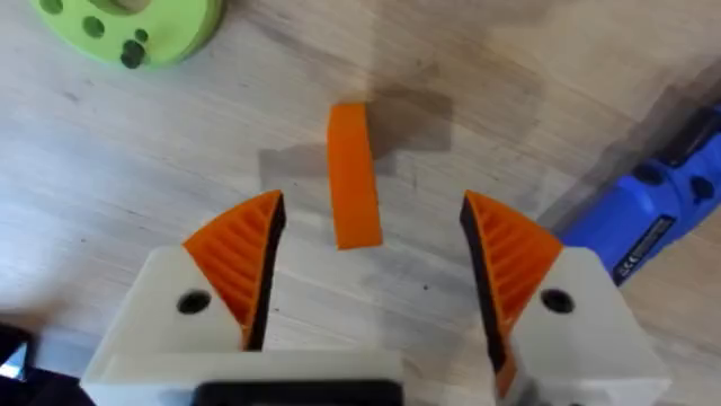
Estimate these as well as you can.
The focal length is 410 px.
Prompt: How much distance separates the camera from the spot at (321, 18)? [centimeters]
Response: ~22.3 centimeters

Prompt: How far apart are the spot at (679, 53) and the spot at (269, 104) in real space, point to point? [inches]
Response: ~9.4 inches

